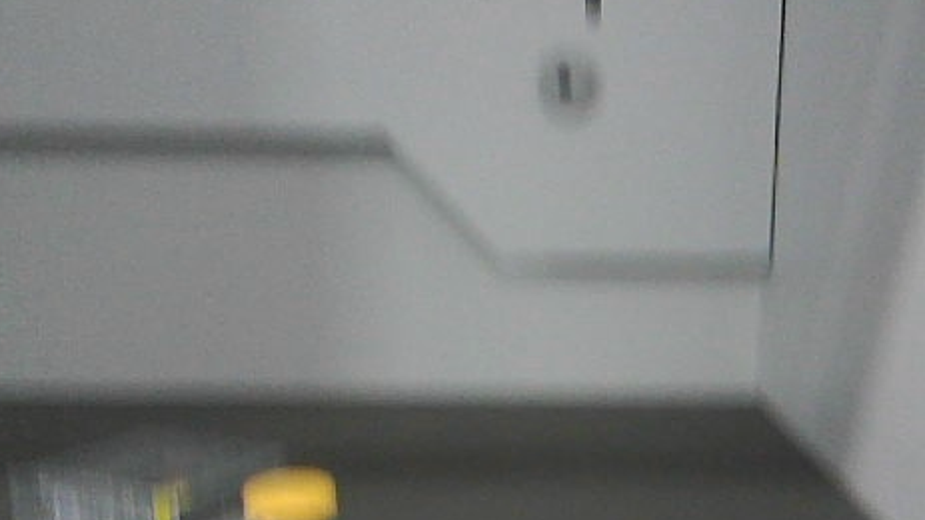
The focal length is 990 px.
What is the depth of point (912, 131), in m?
0.59
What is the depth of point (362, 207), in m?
0.96
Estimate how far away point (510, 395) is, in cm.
100.5
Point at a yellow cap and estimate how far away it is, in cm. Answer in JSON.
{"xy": [288, 499], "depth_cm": 41.8}
